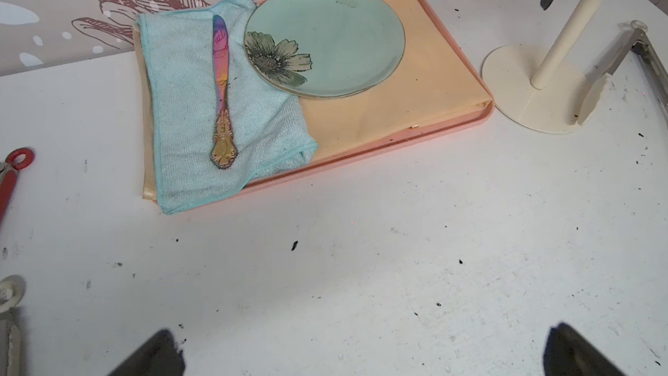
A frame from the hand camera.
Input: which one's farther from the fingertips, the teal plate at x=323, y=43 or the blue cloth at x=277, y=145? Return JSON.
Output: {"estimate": "teal plate"}
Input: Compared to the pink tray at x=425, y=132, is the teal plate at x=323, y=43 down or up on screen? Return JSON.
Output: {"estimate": "up"}
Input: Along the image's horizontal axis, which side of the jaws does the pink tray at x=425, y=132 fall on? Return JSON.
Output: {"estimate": "right"}
